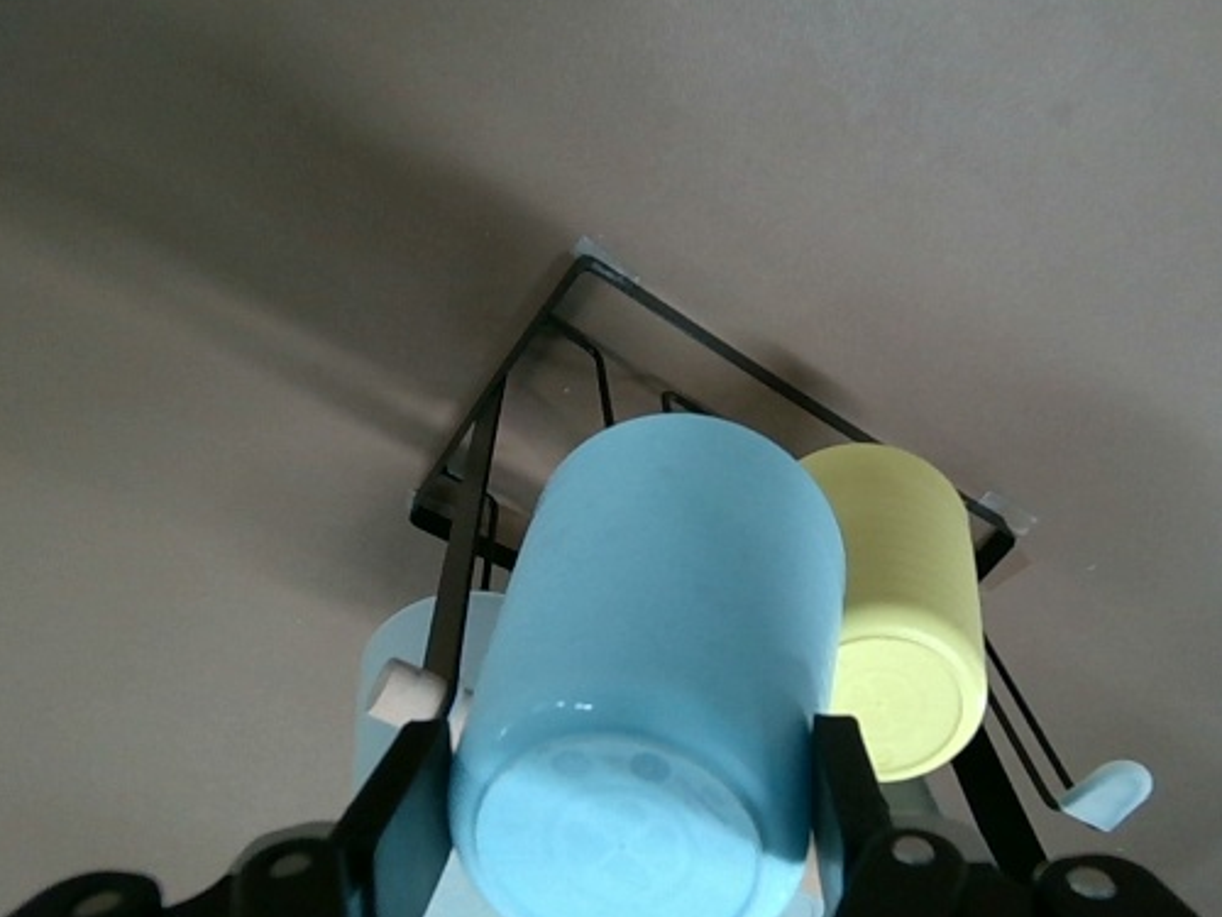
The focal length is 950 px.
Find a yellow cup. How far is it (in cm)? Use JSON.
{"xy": [910, 659], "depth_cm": 26.4}
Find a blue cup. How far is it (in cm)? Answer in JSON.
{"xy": [653, 685], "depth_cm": 13.2}
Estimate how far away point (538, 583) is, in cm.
15.9
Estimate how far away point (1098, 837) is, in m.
0.533
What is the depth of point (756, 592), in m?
0.154
